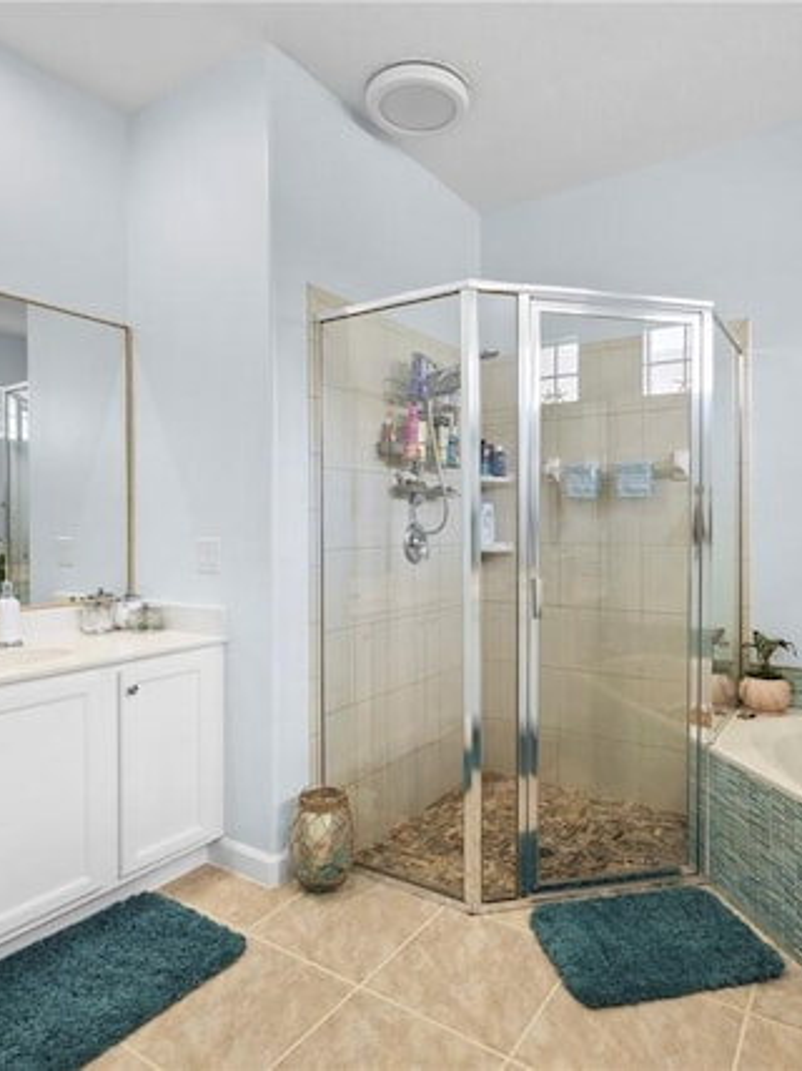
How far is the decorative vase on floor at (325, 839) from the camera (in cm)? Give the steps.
Opposite edges: (322, 786), (321, 893)
Actual size ≈ 34.0 cm
Apparent size = sqrt((322 - 321)^2 + (893 - 786)^2) = 107 px
Focal length ≈ 710 px
Distance = focal length * actual size / apparent size = 710 * 34.0 / 107 = 225.6 cm
